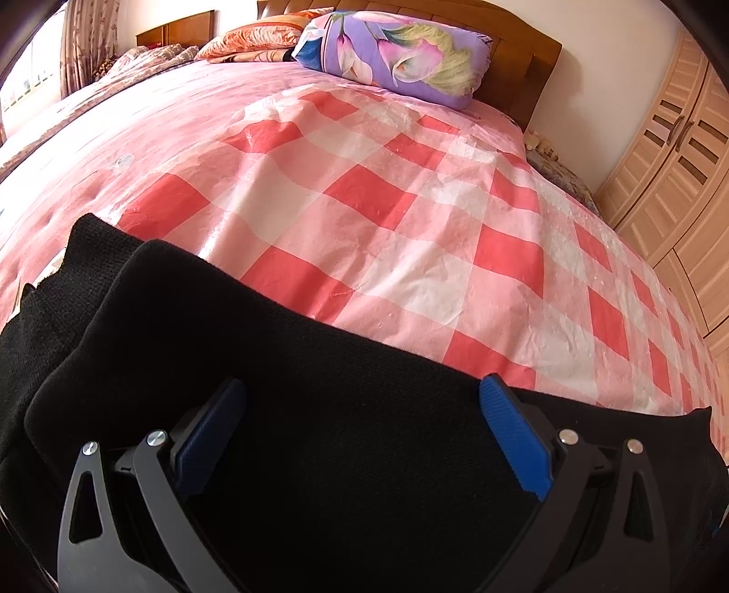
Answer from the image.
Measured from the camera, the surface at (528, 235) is 7.9 inches away.
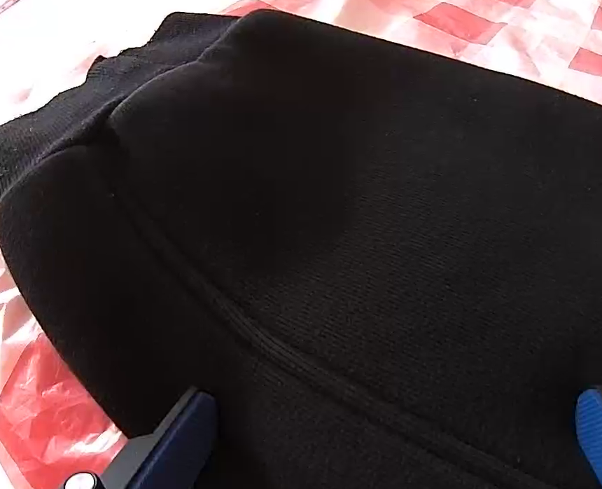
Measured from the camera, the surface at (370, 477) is 3.5 inches away.
